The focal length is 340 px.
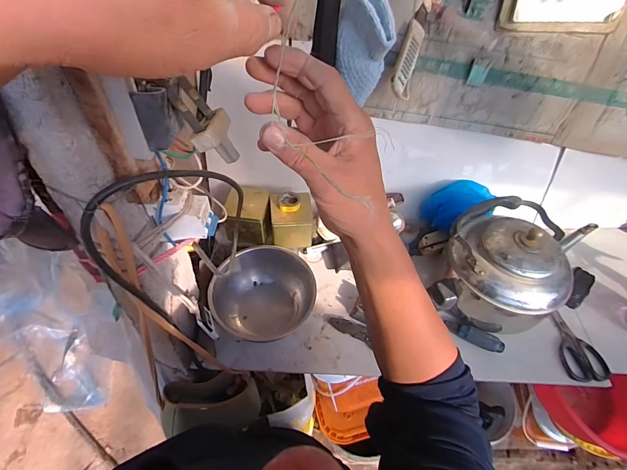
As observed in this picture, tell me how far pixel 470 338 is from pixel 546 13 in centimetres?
62.3

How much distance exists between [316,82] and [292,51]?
2.5 cm

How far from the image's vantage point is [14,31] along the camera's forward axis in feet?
0.365

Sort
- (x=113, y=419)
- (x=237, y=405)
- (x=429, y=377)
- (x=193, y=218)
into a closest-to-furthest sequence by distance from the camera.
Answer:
(x=429, y=377), (x=193, y=218), (x=237, y=405), (x=113, y=419)

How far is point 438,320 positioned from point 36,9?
1.198 feet

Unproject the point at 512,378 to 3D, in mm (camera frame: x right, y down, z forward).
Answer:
(405, 292, 689)

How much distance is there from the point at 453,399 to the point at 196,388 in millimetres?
504

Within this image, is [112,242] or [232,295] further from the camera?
[232,295]

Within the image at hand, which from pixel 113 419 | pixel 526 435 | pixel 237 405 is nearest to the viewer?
pixel 237 405

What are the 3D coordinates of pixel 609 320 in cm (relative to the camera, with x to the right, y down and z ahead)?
(63.5, 18.3, 72.8)

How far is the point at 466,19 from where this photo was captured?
0.632 m

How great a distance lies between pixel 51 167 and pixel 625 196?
116.0 centimetres

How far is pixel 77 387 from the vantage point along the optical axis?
1.425 meters

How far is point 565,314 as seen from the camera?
0.713 metres

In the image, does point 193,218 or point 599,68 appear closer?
point 193,218

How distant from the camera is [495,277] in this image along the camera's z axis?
591mm

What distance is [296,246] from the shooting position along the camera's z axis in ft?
2.482

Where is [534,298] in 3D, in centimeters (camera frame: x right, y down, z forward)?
(39.4, 11.4, 60.4)

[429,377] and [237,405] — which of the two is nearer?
[429,377]

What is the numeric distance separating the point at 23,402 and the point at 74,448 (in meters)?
0.303

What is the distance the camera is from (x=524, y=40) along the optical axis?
2.139 ft

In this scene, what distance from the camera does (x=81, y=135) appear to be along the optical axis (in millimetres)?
290

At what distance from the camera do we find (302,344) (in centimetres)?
66.2
